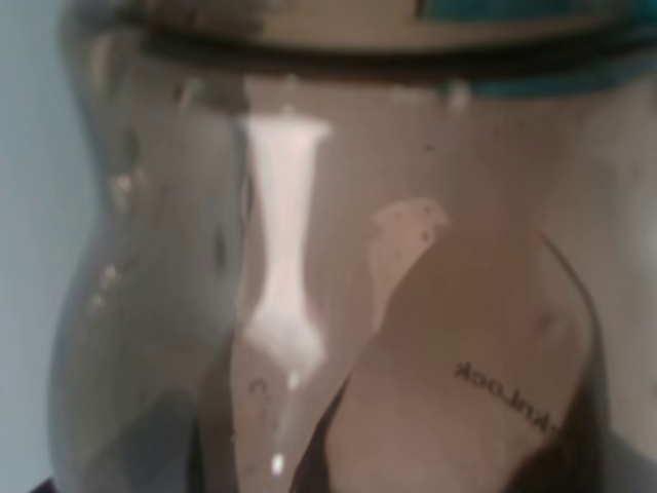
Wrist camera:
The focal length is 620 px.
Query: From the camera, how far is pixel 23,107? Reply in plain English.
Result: I'd say 13.4 inches.
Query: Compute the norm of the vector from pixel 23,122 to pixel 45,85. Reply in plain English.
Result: ~0.9 inches
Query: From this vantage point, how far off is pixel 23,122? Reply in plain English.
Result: I'd say 13.4 inches.
